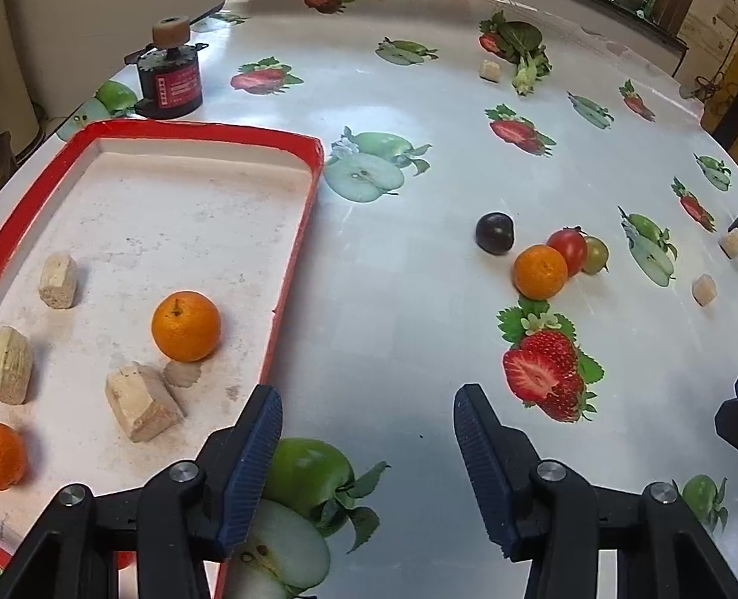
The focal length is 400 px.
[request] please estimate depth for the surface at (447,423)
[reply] 196 mm.
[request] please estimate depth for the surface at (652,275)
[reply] 284 mm.
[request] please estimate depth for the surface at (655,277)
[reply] 284 mm.
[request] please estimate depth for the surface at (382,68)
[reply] 401 mm.
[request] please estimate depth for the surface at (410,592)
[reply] 147 mm.
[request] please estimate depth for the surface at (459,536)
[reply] 164 mm.
